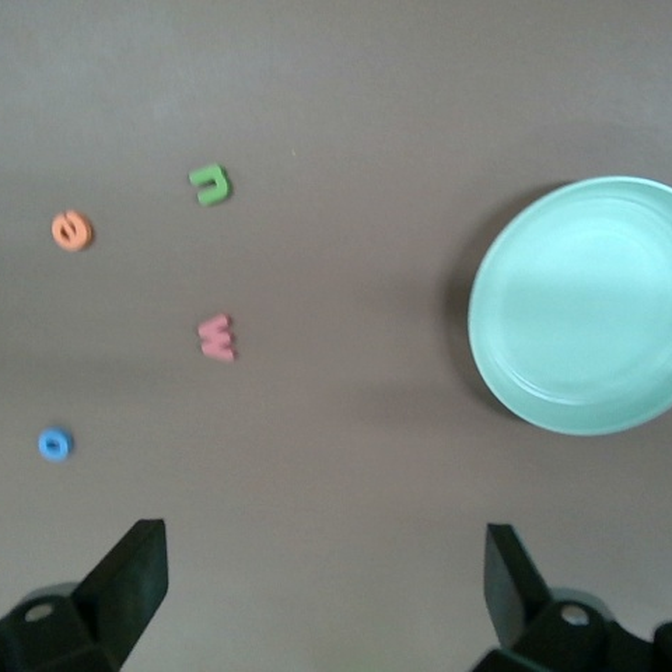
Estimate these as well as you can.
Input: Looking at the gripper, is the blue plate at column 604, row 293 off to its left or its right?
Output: From what I can see, right.
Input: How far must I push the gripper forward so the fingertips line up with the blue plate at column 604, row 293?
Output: It's 26.4 cm.
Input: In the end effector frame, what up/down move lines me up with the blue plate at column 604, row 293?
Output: About 6.4 cm up.
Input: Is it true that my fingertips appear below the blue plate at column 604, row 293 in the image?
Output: Yes.
